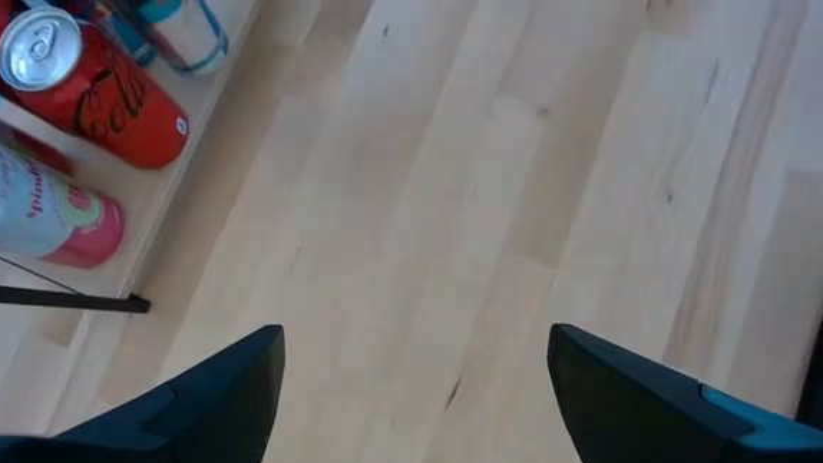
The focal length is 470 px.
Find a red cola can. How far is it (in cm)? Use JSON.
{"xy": [79, 83], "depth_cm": 27.4}
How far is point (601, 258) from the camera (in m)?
0.37
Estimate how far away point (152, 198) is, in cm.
38.2
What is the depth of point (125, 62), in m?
0.30
